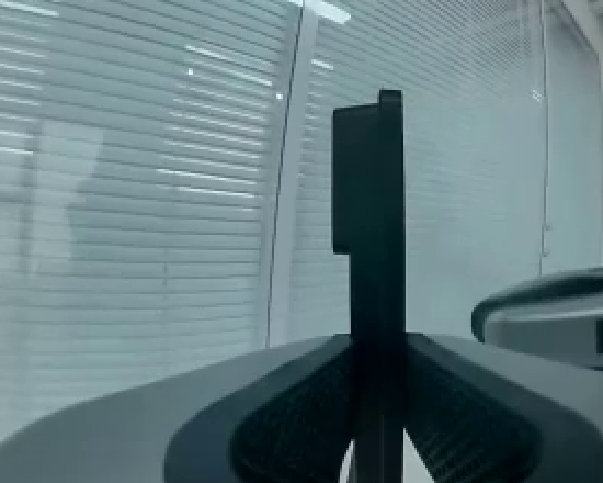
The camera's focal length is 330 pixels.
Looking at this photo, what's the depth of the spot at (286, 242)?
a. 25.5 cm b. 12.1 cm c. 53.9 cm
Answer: c.
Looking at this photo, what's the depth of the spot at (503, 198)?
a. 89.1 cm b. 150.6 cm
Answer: a.
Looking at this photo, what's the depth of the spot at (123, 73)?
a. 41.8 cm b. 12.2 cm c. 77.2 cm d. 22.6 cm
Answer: a.
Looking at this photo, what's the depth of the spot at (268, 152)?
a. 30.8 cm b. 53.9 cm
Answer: b.
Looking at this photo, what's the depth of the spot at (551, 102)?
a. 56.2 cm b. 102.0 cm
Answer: b.
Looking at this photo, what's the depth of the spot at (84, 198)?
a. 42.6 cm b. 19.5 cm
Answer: a.
